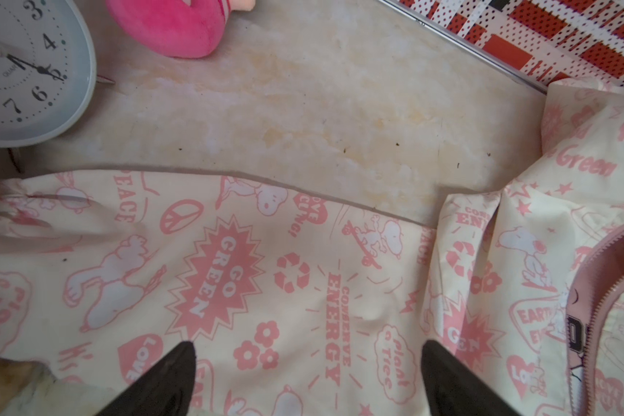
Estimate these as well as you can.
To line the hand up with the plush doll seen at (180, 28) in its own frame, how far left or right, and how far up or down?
left 9.8 centimeters, up 12.4 centimeters
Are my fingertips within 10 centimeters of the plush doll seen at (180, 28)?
no
